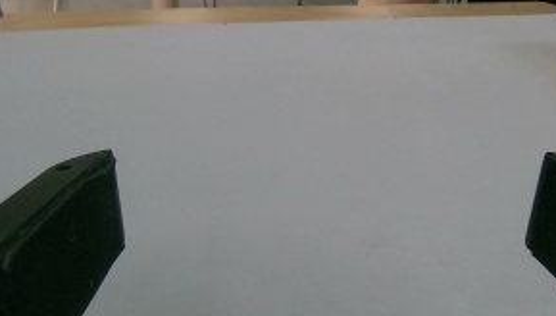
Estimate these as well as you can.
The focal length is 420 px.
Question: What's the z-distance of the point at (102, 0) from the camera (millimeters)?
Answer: Its depth is about 2290 mm.

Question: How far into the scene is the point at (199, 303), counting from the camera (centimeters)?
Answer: 16.9 cm, roughly.

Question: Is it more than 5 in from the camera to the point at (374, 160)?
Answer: yes

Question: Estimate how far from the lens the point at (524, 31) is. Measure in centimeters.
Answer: It's roughly 49.0 cm from the lens.

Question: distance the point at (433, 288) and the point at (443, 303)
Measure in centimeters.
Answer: Estimated: 0.8 cm.

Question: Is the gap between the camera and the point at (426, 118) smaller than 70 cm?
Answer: yes

